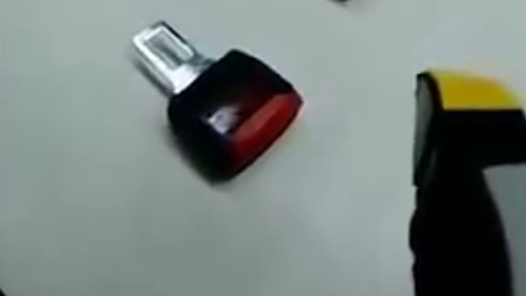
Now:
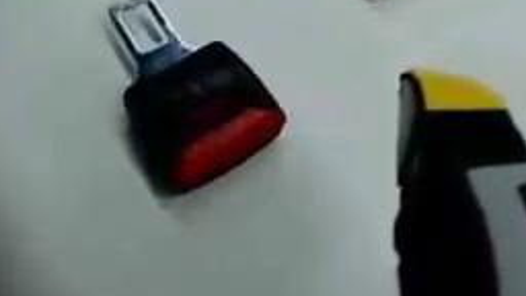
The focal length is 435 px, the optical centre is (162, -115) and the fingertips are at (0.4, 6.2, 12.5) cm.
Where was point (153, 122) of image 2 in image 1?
[195, 124]
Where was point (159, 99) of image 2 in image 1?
[197, 104]
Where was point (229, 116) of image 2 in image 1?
[258, 106]
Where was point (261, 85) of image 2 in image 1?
[279, 76]
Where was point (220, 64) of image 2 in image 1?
[242, 66]
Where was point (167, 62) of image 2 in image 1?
[196, 73]
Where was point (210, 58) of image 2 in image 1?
[232, 63]
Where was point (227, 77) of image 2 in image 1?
[250, 75]
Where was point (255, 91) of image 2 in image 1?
[275, 82]
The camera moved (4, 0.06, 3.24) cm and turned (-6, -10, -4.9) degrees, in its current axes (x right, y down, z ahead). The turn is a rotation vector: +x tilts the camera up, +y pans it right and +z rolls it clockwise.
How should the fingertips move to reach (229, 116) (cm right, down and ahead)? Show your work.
Match in image 1: (258, 106)
Lens distortion: significant, but it mostly cancels in the depth
Without the rotation = (258, 106) rotated by (6, 10, 4.9) degrees = (317, 71)
Parallax in x = 317 - 229 = 88 px
Pixels from centre = 317 - 162 = 155 px
Depth = (focal length · move right - pixels from centre · move ahead) / parallax = (435 · 4 - 155 · 3.24) / 88 = (1740 - 502.2) / 88 = 1237.8 / 88 = 14.1 cm
Right of the camera ≈ 2.4 cm
Down from the camera ≈ 8.4 cm
From the fingertips = (right, down, depth) - fingertips = (2.4, 8.4, 14.1) - (0.4, 6.2, 12.5) = (2.0, 2.2, 1.6) cm
Between the fingers? no
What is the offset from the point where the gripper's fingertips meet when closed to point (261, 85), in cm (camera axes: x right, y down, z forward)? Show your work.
Match in image 1: (279, 76)
Lens distortion: significant, but it mostly cancels in the depth
Without the rotation = (279, 76) rotated by (6, 10, 4.9) degrees = (343, 46)
Parallax in x = 343 - 261 = 82 px
Pixels from centre = 343 - 162 = 181 px
Depth = (focal length · move right - pixels from centre · move ahead) / parallax = (435 · 4 - 181 · 3.24) / 82 = (1740 - 586.44) / 82 = 1153.56 / 82 = 14.1 cm
Right of the camera ≈ 3.5 cm
Down from the camera ≈ 7.2 cm
From the fingertips = (right, down, depth) - fingertips = (3.5, 7.2, 14.1) - (0.4, 6.2, 12.5) = (3.1, 1.0, 1.6) cm
Between the fingers? maybe
